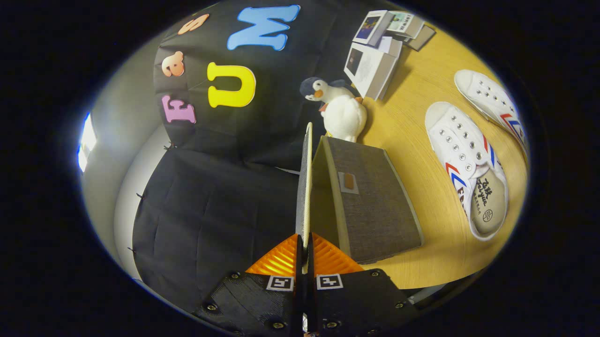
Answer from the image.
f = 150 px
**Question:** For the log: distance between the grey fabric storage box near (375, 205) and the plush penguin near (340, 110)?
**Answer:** 13.0 in or so.

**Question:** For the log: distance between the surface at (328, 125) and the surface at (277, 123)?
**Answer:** 19.4 in or so.

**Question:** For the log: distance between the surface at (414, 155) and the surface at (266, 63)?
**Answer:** 29.0 in or so.

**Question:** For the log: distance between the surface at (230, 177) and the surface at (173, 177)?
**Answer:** 18.4 in or so.

